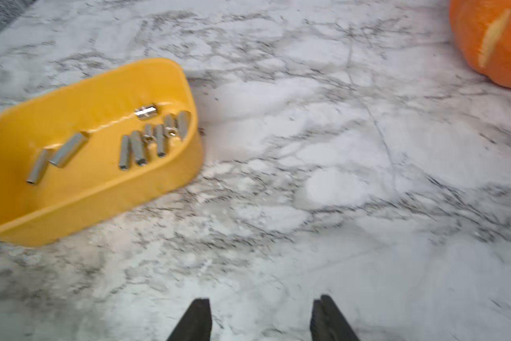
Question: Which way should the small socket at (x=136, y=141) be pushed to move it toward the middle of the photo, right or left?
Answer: right

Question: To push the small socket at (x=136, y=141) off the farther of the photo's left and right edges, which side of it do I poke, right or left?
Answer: left

